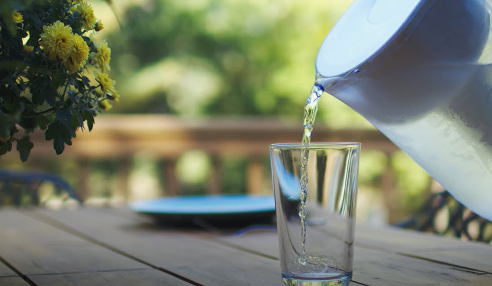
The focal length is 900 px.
How wide does the hand have to open to take the green leaf at pixel (58, 136)? Around 3.2 cm
The yellow flower at pixel (57, 41) width? Around 3.7 cm
Give the 3D distance separating the blue plate at pixel (209, 208) and the glass base at pixel (318, 280). Around 71.6 cm
Longest visible extent of the glass base at pixel (318, 280)? Around 6.2 cm
The glass rim at pixel (315, 145), length end to end? Around 8.4 cm
Estimate the distance that separates the green leaf at pixel (58, 136) and the glass rim at pixel (315, 145). Around 26.6 cm
